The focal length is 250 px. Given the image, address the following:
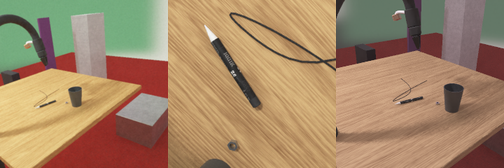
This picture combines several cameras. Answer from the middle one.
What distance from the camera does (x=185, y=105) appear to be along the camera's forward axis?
1.363ft

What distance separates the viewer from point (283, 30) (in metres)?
0.35

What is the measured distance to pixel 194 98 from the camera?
0.41 meters

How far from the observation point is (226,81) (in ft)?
1.27

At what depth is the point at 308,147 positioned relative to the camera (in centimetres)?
38.4

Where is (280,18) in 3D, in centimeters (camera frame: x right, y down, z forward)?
(3.9, -9.3, 34.6)

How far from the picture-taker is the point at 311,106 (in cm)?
36.7

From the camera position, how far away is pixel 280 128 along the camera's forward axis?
1.269 ft

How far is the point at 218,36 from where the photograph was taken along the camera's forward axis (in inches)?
14.67

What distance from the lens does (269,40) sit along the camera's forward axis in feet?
1.17

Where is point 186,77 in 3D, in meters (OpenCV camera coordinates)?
(-0.107, -0.012, 0.402)
